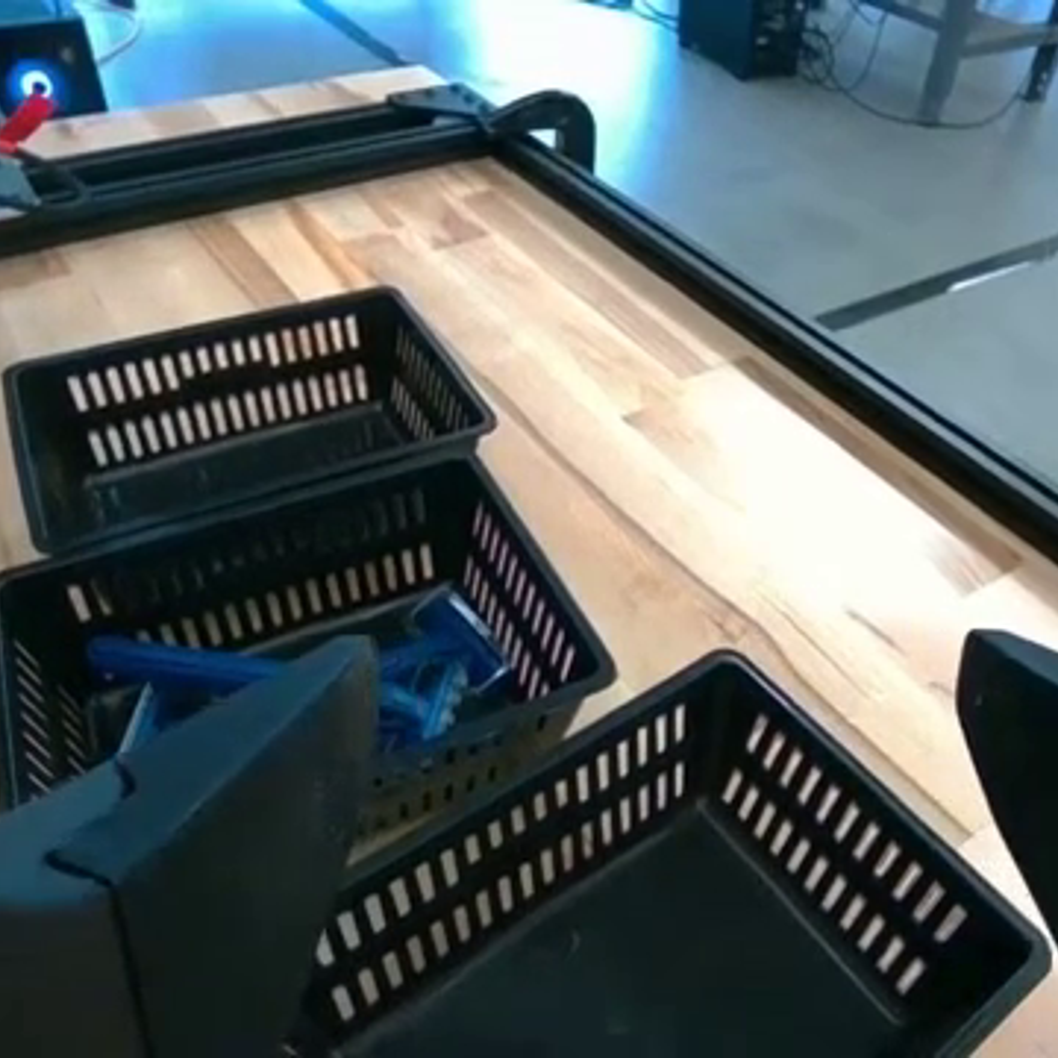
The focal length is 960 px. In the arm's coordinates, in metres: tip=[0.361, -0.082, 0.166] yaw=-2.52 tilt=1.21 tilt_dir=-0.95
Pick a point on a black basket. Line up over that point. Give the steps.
Black basket: at (183, 421)
Spot straight below the gripper: below the image
Offset right in the image ≈ -0.184 m
Offset up in the image ≈ 0.255 m
Image right, in the arm's axes = (cos(yaw), sin(yaw)) = (cos(-2.52), sin(-2.52)) = (-0.813, -0.582)
Image up, in the arm's axes = (-sin(yaw), cos(yaw)) = (0.582, -0.813)
Move = offset right * image right + offset up * image up = -0.184 * (-0.813, -0.582) + 0.255 * (0.582, -0.813) = (0.298, -0.100) m
Goal = tip + move = (0.361, -0.082) + (0.298, -0.100) = (0.659, -0.182) m
Distance to move = sqrt(0.298^2 + (-0.100)^2) = 0.314 m
Lined up to begin with (within 0.02 m)? 0.314 >= 0.02, so no
